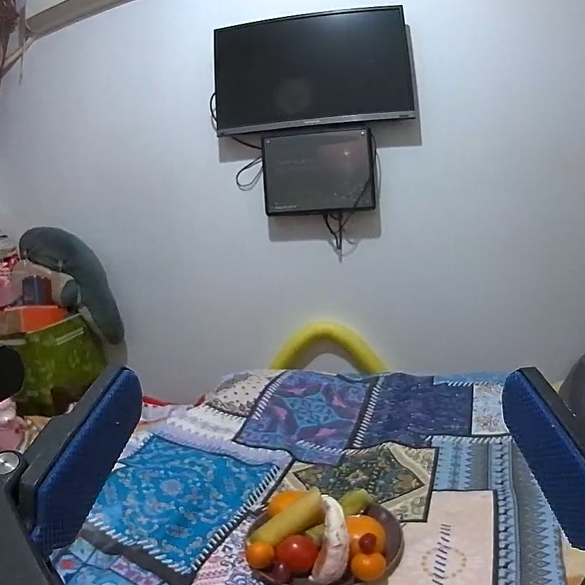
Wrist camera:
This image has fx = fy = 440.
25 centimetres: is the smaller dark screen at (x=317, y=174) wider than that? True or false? True.
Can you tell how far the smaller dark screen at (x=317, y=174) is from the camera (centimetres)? I'd estimate 150 centimetres.
